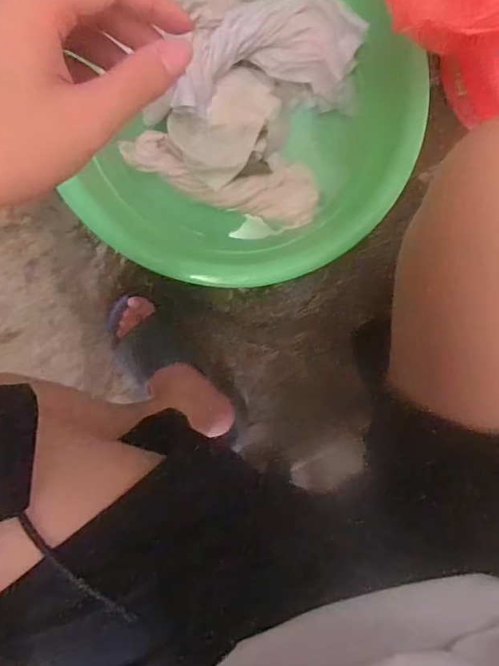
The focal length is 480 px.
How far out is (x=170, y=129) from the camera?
64.6cm

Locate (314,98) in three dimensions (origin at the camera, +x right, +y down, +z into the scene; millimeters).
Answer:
(91, -326, 639)

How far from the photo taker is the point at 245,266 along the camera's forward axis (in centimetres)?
61.0

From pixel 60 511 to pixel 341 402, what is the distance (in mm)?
485

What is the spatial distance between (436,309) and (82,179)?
0.431 m

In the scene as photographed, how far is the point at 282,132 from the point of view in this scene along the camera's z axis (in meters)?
0.675

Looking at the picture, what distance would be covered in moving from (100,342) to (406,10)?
601mm

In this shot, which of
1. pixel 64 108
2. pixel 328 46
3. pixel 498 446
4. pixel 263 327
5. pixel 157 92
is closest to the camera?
pixel 64 108

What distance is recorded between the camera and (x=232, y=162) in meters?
0.635

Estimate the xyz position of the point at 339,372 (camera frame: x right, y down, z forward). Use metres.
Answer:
(0.142, 0.058, 0.743)

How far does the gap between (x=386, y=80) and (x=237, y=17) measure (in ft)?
0.657

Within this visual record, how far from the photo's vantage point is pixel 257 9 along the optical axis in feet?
1.835

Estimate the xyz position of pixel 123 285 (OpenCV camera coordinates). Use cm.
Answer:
(-18.5, -7.5, 75.8)

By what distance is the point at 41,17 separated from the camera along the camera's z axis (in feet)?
0.634

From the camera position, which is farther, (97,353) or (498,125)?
(97,353)

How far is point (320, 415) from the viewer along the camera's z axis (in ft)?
2.486

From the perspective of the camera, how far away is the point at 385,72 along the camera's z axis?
0.588 m

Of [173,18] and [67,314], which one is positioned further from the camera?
[67,314]

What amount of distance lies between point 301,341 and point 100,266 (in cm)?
32.2

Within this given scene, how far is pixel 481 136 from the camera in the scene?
24.9cm

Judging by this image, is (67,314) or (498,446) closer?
(498,446)

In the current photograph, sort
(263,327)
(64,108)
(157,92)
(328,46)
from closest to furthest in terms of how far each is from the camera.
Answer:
(64,108) < (157,92) < (328,46) < (263,327)

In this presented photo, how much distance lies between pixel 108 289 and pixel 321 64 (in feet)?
1.450
